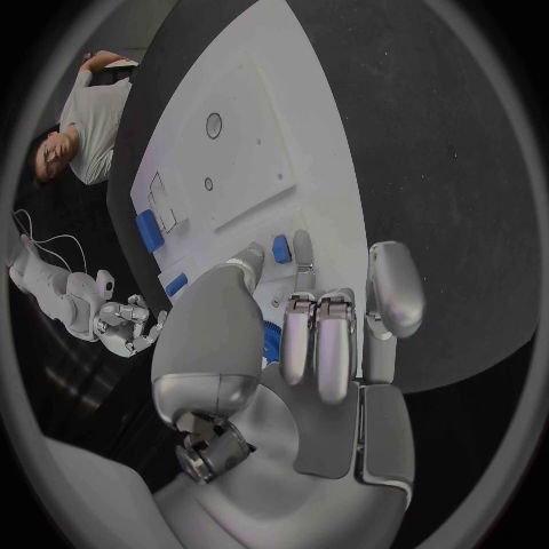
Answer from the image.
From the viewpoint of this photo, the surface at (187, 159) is 147 mm away.
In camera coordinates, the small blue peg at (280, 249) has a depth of 135 mm.
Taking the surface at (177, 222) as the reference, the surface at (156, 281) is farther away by 176 mm.
